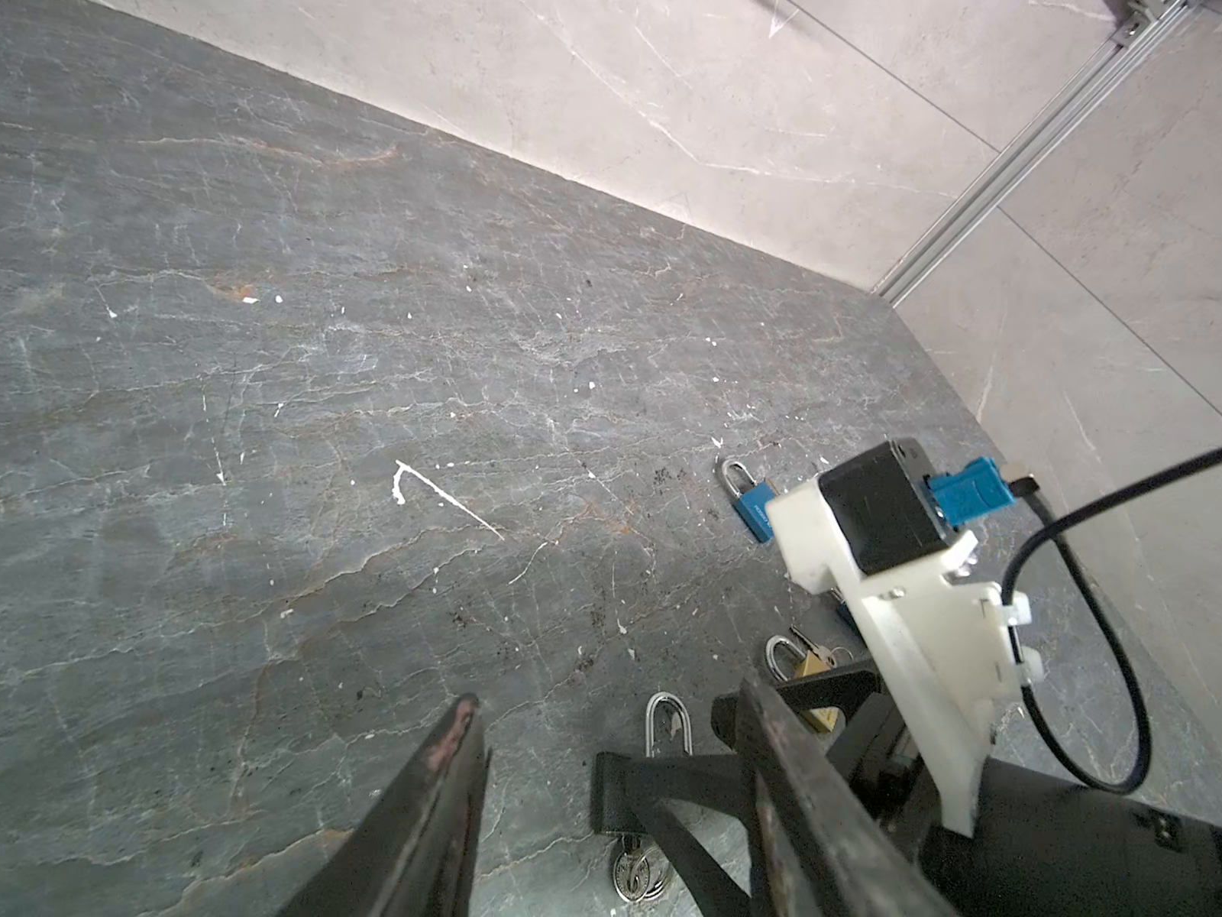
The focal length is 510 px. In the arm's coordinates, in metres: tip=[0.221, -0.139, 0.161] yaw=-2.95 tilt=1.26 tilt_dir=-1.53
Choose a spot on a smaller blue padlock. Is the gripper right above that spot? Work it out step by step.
Smaller blue padlock: at (746, 498)
Spot straight below the gripper: (438, 851)
Error right in the image ≈ 0.173 m
Error up in the image ≈ 0.197 m
Image right, in the arm's axes = (cos(yaw), sin(yaw)) = (cos(-2.95), sin(-2.95)) = (-0.982, -0.190)
Image up, in the arm's axes = (-sin(yaw), cos(yaw)) = (0.190, -0.982)
Move = error right * image right + error up * image up = 0.173 * (-0.982, -0.190) + 0.197 * (0.190, -0.982) = (-0.132, -0.226) m
New position = tip + move = (0.221, -0.139) + (-0.132, -0.226) = (0.089, -0.365) m
Length of the move = sqrt((-0.132)^2 + (-0.226)^2) = 0.262 m
Lined up (within 0.02 m)? 0.262 >= 0.02, so no
